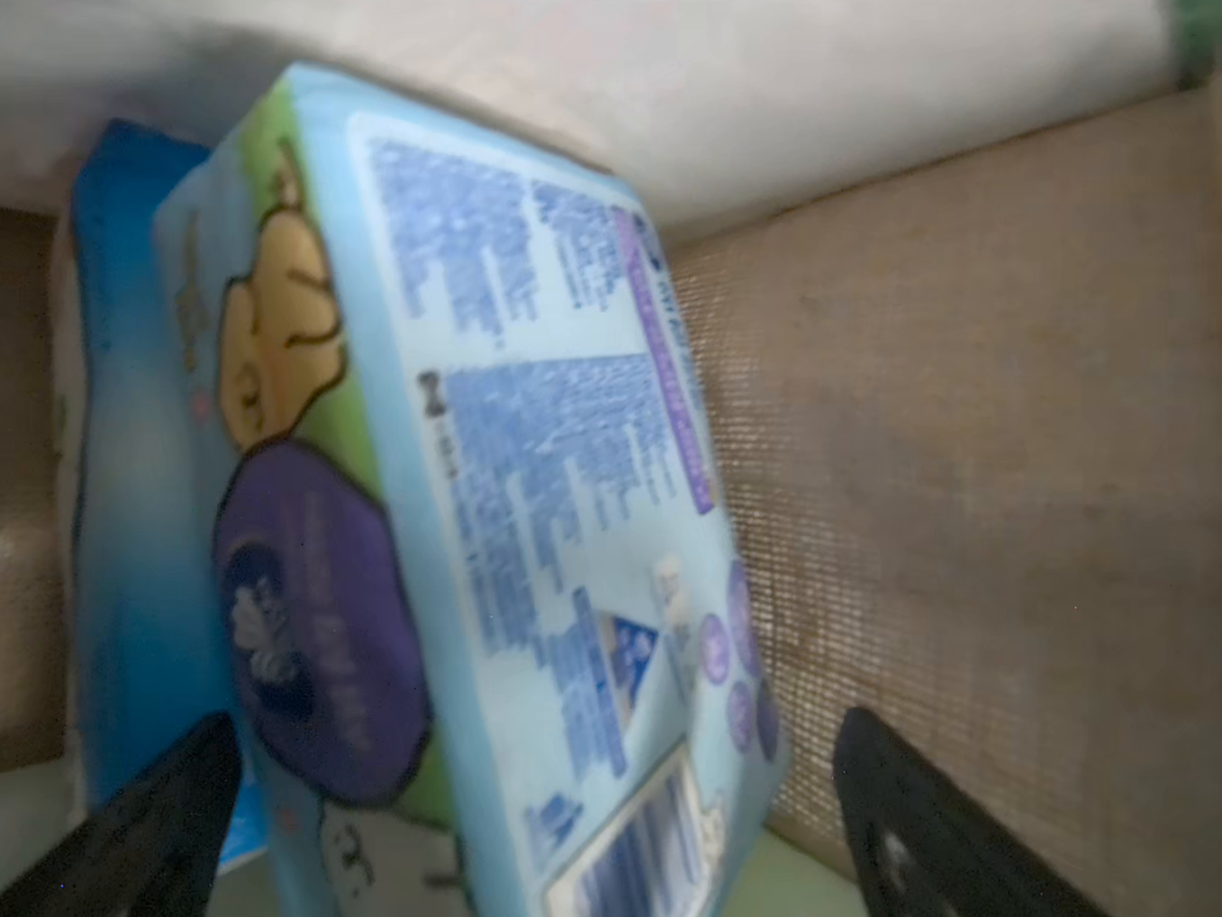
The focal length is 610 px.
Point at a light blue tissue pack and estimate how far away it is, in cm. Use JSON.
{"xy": [483, 594], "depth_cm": 8.5}
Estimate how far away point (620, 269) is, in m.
0.129
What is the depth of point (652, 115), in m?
0.119
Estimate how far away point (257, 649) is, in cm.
9.1
